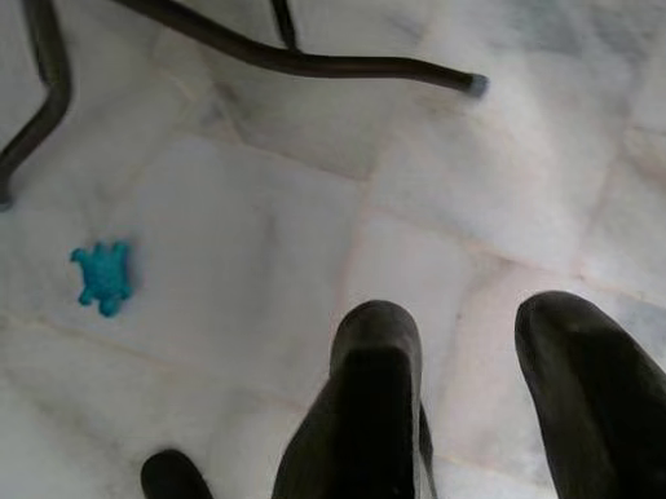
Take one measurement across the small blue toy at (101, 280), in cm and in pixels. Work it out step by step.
Physical span ≈ 8.9 cm
Opposite edges: (99, 243), (103, 315)
Span in pixels = √((103 - 99)² + (315 - 243)²) = 72 px
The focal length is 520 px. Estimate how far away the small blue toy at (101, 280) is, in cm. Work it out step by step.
Depth = focal length × physical span / span in pixels = 520 × 8.9 / 72 = 64.3 cm
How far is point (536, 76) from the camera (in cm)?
65.3
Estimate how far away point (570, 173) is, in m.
0.648
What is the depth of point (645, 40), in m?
0.652
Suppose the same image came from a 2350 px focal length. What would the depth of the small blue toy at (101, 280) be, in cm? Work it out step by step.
Depth = focal length × physical span / span in pixels = 2350 × 8.9 / 72 = 290.5 cm
